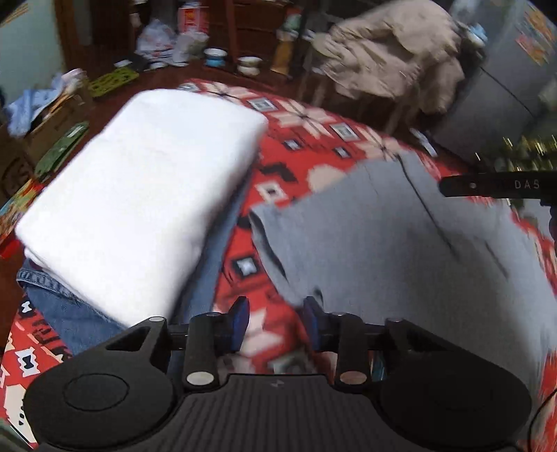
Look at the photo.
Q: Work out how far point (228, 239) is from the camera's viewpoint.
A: Approx. 218 mm
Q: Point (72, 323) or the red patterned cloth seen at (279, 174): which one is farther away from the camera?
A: The red patterned cloth seen at (279, 174)
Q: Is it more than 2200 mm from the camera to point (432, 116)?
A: No
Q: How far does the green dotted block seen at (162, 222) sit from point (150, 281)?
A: Not in the image
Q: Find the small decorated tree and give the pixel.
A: Not visible
